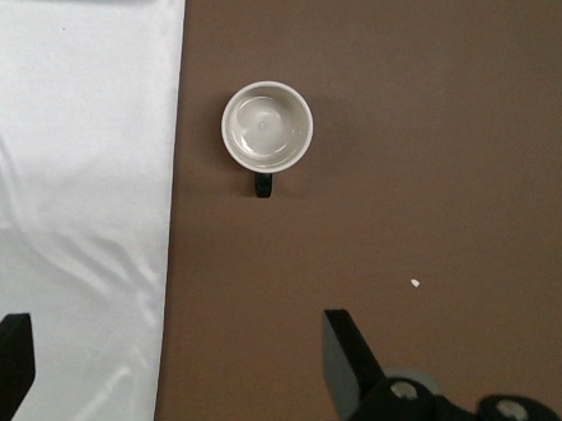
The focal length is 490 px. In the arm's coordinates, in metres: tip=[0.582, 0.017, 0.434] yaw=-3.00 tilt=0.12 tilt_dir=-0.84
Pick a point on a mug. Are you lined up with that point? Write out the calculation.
Mug: pixel (266, 125)
Where the gripper would land: (223, 182)
Offset right in the picture ≈ 0.052 m
Offset up in the picture ≈ 0.068 m
Picture right, in the arm's axes = (cos(yaw), sin(yaw)) = (cos(-3.00), sin(-3.00)) = (-0.990, -0.141)
Picture up, in the arm's axes = (-sin(yaw), cos(yaw)) = (0.141, -0.990)
Move = offset right × picture right + offset up × picture up = 0.052 × (-0.990, -0.141) + 0.068 × (0.141, -0.990) = (-0.042, -0.075) m
New position = tip + move = (0.582, 0.017) + (-0.042, -0.075) = (0.540, -0.058) m
Distance to move = √((-0.042)² + (-0.075)²) = 0.086 m
Lined up (within 0.02 m)? 0.086 ≥ 0.02, so no
